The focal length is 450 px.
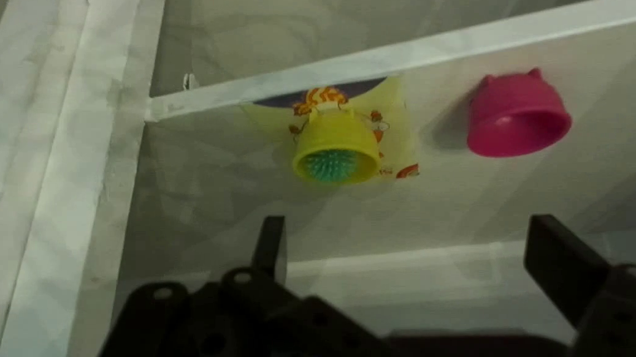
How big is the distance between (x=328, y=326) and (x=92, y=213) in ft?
0.676

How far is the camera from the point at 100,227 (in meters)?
0.254

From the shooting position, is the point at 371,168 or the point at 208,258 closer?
the point at 371,168

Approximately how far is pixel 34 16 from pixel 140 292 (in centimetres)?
29.3

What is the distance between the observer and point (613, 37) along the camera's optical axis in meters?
0.247

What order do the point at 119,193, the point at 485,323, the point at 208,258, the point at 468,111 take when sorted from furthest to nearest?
the point at 208,258, the point at 485,323, the point at 468,111, the point at 119,193

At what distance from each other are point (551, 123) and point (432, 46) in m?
0.085

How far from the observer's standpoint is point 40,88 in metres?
0.288

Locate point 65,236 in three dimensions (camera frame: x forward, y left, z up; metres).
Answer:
(0.252, 0.140, -0.032)

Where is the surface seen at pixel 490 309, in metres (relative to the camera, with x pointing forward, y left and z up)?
(0.561, -0.215, -0.164)

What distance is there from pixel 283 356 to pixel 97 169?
0.213 meters

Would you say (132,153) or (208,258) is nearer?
(132,153)

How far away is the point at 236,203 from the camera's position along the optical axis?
1.469ft

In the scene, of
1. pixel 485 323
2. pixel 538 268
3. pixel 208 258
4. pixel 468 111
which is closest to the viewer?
pixel 538 268

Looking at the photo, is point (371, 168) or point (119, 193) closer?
point (119, 193)

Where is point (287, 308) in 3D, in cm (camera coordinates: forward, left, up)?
(9.8, 0.7, -2.8)

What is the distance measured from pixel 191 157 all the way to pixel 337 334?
294 millimetres

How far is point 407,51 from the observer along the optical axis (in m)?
0.272

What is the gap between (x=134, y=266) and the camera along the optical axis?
2.157 feet

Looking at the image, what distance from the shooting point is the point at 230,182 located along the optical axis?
0.402 meters

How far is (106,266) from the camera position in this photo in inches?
10.00

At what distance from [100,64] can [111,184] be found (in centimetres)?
8.9

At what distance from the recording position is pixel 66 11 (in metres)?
0.320
